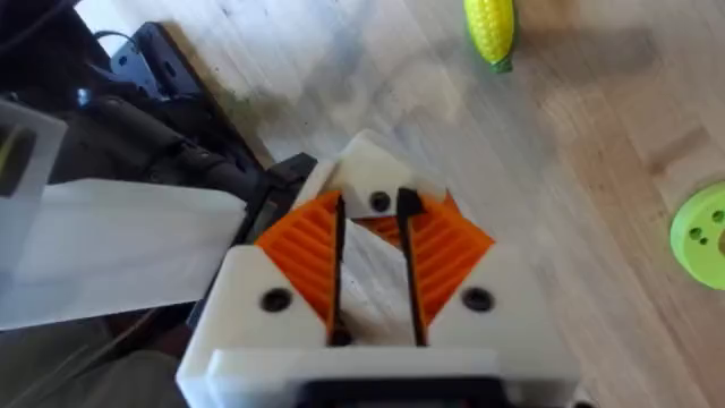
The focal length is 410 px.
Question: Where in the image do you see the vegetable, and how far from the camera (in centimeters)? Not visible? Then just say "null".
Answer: column 488, row 27, 30.3 centimetres

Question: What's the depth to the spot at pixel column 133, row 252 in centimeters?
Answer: 17.3

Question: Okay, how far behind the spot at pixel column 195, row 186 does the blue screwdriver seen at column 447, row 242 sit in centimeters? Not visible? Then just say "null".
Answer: null

